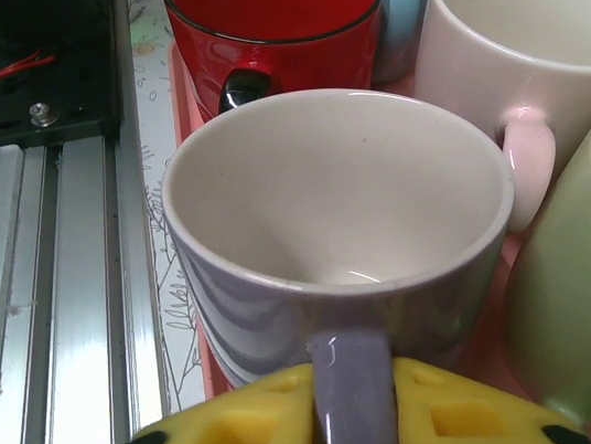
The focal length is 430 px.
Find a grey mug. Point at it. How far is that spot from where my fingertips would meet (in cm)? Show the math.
Where the fingertips would meet: at (352, 381), depth ~ 9.3 cm
Grey mug: at (333, 207), depth ~ 15.7 cm
Ahead = object depth - fingertip depth = 15.7 - 9.3 = 6.4 cm
Right of the fingertips ~ -0.6 cm
Down from the fingertips ~ -3.9 cm
Total distance = sqrt(ahead**2 + right**2 + down**2) = sqrt(6.4**2 + (-0.6)**2 + (-3.9)**2) = 7.5 cm
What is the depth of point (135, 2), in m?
0.323
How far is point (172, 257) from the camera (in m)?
0.196
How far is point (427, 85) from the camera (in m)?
0.160
